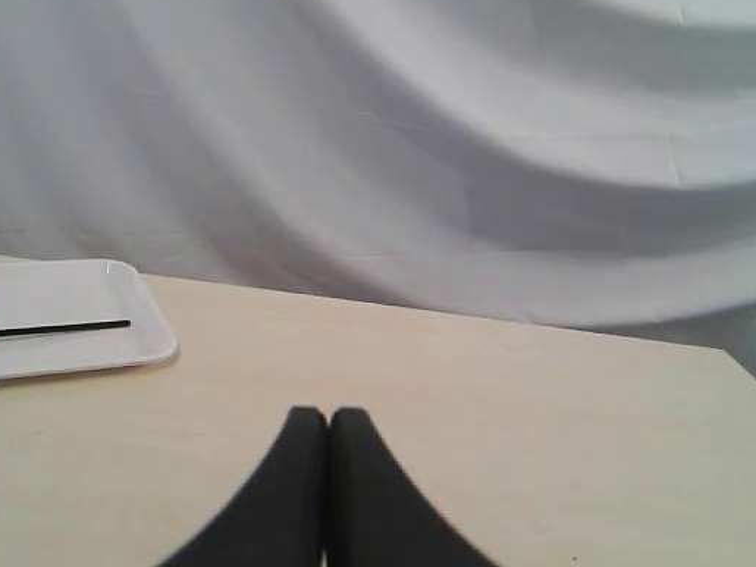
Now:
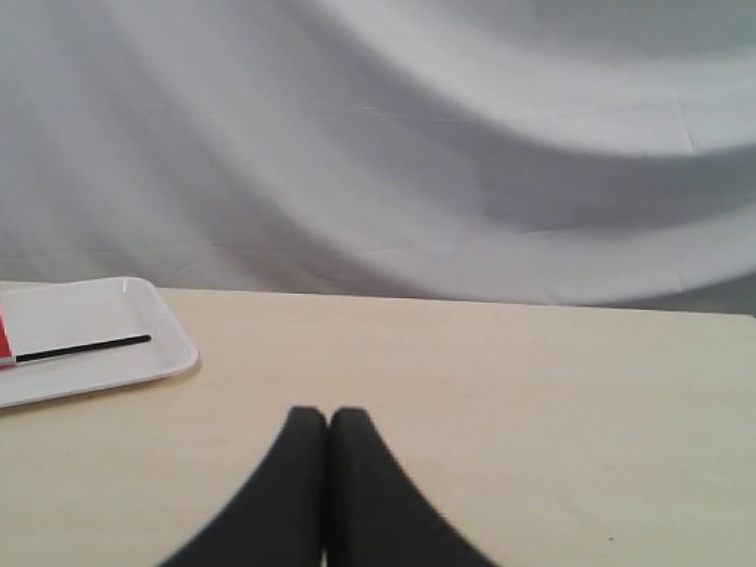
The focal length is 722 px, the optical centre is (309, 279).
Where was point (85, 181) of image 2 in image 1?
[74, 161]
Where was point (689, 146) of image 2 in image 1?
[675, 179]
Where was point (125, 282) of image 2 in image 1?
[108, 265]
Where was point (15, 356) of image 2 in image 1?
out of view
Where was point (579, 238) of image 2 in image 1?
[560, 261]
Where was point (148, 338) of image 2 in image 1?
[128, 323]
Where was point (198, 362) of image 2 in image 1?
[177, 351]
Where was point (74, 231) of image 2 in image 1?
[57, 210]
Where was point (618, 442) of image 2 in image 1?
[590, 464]
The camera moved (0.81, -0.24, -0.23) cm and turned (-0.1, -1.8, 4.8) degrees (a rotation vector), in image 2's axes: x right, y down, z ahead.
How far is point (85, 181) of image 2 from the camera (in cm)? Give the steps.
Same point in image 1: (74, 161)
Lens distortion: small
Corrected for the turn = (74, 161) rotated by (0.1, 1.8, -4.8) degrees = (90, 180)
Shift in x = 90 - 85 = 5 px, too small to triangulate
Depth ~ 128.3 cm
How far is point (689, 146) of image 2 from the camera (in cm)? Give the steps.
Same point in image 1: (675, 179)
Lens distortion: small
Corrected for the turn = (675, 179) rotated by (0.1, 1.8, -4.8) degrees = (694, 144)
Shift in x = 694 - 689 = 5 px, too small to triangulate
Depth ~ 124.0 cm
